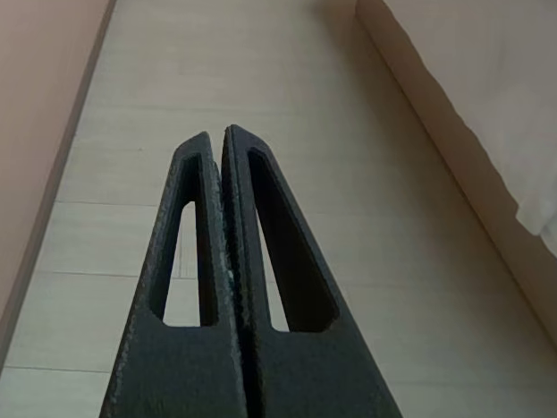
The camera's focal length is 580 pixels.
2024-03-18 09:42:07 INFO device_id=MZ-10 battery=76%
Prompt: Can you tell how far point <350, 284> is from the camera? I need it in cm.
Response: 105 centimeters

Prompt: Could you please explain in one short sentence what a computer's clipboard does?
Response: A clipboard temporarily holds copied or cut data so it can be pasted elsewhere.

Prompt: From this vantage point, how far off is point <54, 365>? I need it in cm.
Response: 82 centimeters

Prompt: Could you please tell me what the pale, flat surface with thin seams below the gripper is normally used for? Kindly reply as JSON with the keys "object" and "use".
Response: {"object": "floor", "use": "walking and standing on"}

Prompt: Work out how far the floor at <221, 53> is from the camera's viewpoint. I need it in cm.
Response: 166 centimeters

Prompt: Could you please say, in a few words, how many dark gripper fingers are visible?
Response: Two dark fingers.

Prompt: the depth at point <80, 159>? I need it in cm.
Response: 119 centimeters

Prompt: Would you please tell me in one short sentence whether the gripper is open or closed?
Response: The gripper is closed.

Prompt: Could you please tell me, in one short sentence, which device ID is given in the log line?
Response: The device ID is MZ-10.

